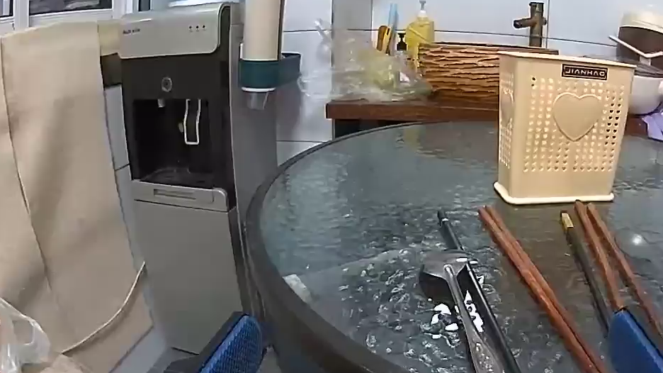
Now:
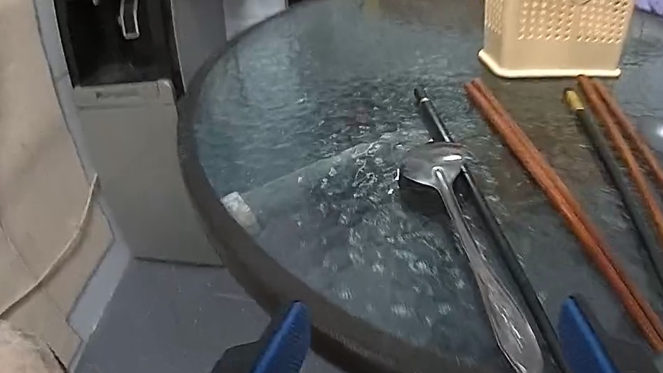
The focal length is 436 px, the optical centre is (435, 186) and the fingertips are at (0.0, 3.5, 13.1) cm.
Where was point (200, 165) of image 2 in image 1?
[265, 251]
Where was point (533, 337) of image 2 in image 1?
out of view
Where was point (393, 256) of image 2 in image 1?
[409, 322]
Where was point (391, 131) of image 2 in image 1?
[417, 241]
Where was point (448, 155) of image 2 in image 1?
[457, 258]
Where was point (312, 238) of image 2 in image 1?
[351, 309]
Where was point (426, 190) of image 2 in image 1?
[438, 280]
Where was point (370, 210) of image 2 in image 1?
[396, 293]
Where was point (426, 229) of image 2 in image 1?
[436, 307]
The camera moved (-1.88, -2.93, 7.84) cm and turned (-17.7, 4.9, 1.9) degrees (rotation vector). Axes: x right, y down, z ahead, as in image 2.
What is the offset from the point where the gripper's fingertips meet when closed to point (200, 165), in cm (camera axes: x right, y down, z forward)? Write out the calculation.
In image 1: (265, 251)
Lens distortion: too large to triangulate
Depth ≈ 24.7 cm
Right of the camera ≈ -15.0 cm
Down from the camera ≈ -1.3 cm
Offset = (right, down, depth) − fingertips = (-15.0, -1.3, 24.7) − (0.0, 3.5, 13.1) = (-15.0, -4.8, 11.6) cm
Between the fingers? no
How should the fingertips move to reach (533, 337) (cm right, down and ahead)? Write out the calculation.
In image 1: out of view, so can't triangulate
Depth ≈ 16.1 cm
Right of the camera ≈ 3.8 cm
Down from the camera ≈ 5.9 cm
Offset = (right, down, depth) − fingertips = (3.8, 5.9, 16.1) − (0.0, 3.5, 13.1) = (3.8, 2.4, 3.0) cm
Between the fingers? no
